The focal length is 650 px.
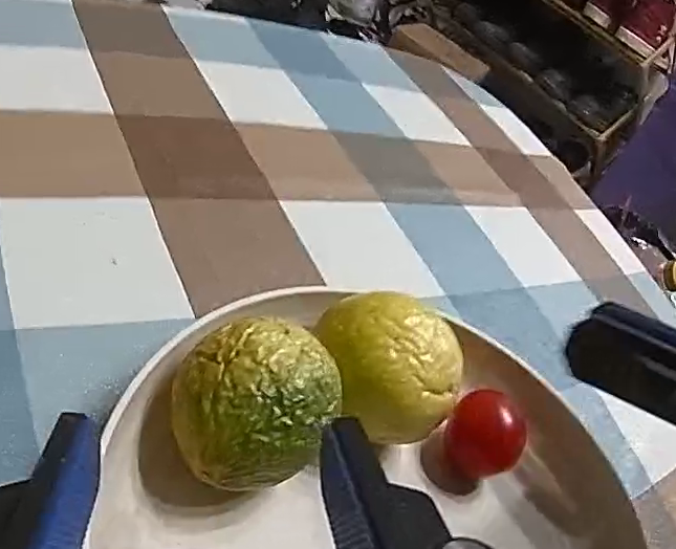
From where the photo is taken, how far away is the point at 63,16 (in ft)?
1.140

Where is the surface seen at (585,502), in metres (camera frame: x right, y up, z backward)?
(0.101, -0.088, -0.231)

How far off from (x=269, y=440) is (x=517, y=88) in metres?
1.690

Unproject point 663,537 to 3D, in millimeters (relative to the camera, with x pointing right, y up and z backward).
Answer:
(161, -122, -261)

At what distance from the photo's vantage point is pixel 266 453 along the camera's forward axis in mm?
160

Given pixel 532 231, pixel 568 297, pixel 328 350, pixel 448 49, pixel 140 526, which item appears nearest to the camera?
pixel 140 526

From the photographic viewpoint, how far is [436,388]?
0.638 feet

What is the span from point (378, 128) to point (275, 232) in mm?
154

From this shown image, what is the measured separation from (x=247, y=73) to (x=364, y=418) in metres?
0.263

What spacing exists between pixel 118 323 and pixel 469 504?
0.140m

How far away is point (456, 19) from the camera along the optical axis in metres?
1.744

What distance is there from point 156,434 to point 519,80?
1.657 metres

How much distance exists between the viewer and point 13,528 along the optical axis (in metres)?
0.078

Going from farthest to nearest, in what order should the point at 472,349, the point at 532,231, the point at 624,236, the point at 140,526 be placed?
the point at 624,236 > the point at 532,231 > the point at 472,349 > the point at 140,526

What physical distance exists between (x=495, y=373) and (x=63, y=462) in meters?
0.187

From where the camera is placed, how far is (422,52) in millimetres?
1575

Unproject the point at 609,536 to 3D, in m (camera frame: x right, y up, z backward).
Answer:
(0.109, -0.099, -0.219)

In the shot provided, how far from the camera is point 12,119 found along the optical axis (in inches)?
10.21

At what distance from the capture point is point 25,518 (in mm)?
80

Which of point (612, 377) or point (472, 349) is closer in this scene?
point (612, 377)

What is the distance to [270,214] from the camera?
293mm

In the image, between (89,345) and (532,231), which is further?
(532,231)

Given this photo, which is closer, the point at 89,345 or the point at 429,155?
the point at 89,345
